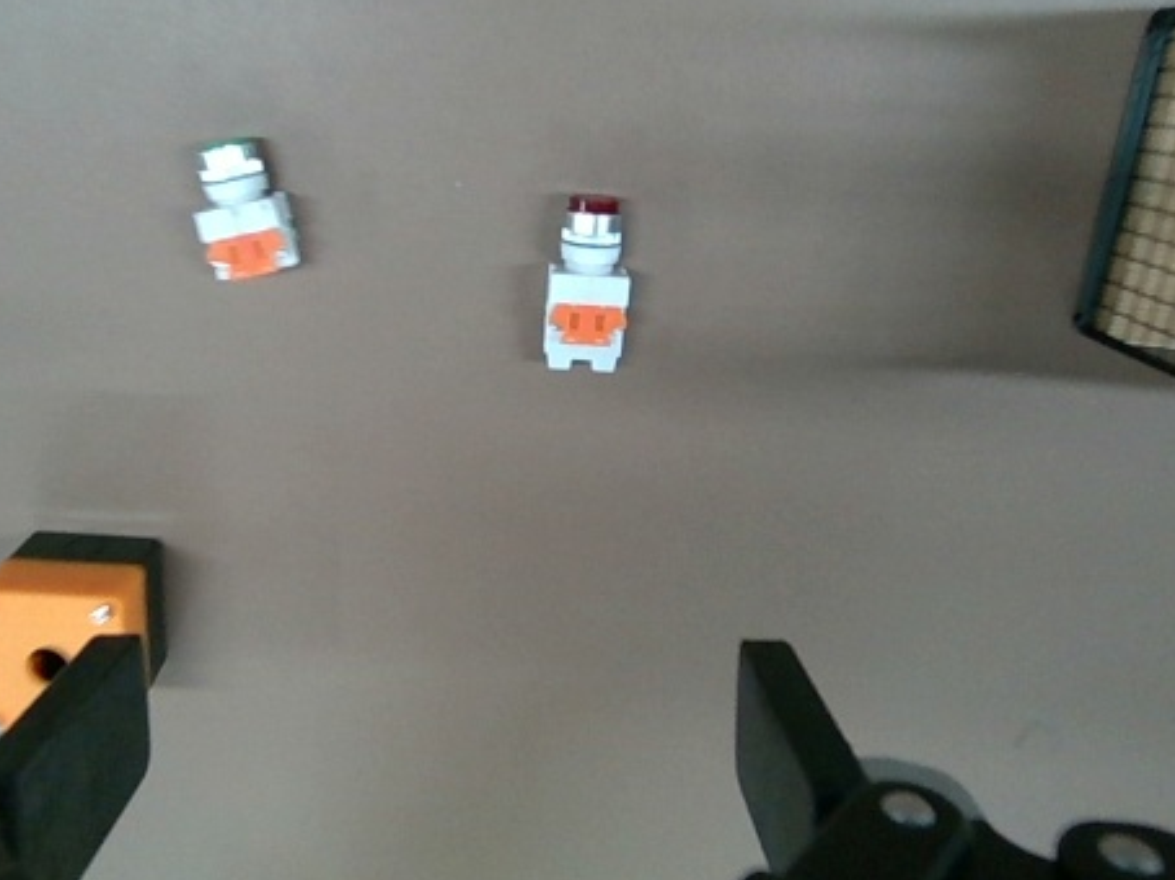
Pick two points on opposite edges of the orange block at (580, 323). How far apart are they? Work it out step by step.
True size ≈ 3.4 cm
Edge pixels: (552, 322), (624, 327)
Apparent size = √((624 - 552)² + (327 - 322)²) = 72 px
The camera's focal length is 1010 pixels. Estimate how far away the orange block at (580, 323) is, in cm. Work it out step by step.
Depth = focal length · true size / apparent size = 1010 · 3.4 / 72 = 47.7 cm
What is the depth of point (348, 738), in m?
0.560
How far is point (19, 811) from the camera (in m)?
0.114
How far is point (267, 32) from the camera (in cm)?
46.4
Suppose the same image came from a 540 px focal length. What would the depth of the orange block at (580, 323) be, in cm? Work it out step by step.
Depth = focal length · true size / apparent size = 540 · 3.4 / 72 = 25.5 cm
